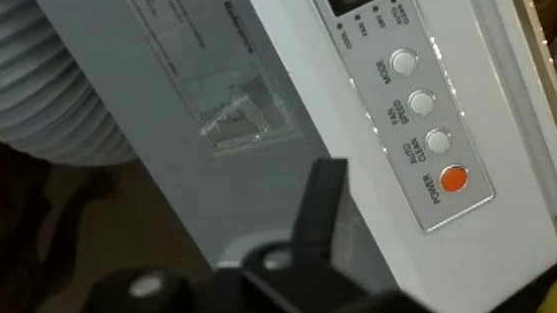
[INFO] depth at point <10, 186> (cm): 90
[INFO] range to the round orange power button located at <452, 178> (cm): 40
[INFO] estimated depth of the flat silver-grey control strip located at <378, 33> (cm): 37
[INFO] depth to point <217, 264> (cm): 50
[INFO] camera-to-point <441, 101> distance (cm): 38
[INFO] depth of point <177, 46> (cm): 40
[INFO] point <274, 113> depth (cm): 41
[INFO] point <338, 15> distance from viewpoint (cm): 36
